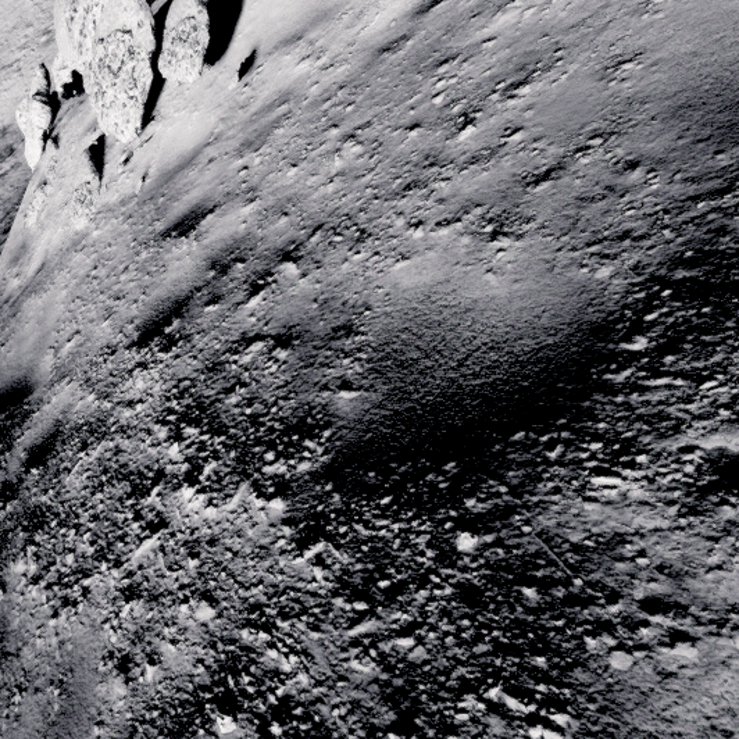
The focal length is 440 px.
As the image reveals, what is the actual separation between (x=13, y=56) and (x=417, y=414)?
6538cm

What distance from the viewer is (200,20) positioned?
4089mm

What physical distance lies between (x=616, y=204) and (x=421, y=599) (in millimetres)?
1388

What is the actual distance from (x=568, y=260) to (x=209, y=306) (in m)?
1.96

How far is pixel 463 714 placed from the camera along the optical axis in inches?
40.4

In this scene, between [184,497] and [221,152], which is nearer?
[184,497]

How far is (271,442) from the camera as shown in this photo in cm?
180

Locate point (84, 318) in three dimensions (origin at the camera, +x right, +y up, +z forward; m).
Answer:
(-2.48, 0.43, 3.75)

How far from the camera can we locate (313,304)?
211cm

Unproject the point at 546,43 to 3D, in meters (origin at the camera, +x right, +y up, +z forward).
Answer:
(0.81, 1.50, 2.18)

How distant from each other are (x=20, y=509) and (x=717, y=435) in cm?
370

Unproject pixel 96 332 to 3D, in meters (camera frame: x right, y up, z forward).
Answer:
(-2.17, 0.29, 3.43)

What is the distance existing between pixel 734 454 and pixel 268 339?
1.76 m

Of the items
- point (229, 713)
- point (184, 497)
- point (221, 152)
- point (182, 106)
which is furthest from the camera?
point (182, 106)

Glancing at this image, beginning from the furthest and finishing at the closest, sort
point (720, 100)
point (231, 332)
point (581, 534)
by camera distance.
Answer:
point (231, 332) > point (720, 100) > point (581, 534)

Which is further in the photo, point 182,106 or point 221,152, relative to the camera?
point 182,106

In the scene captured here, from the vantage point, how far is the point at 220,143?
3945mm

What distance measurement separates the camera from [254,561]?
5.05 feet

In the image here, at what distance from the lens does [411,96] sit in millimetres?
2588

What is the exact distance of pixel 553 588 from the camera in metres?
1.07

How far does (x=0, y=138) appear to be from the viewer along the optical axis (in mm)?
38197

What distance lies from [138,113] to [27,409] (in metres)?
3.38

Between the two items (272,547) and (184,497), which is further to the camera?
(184,497)
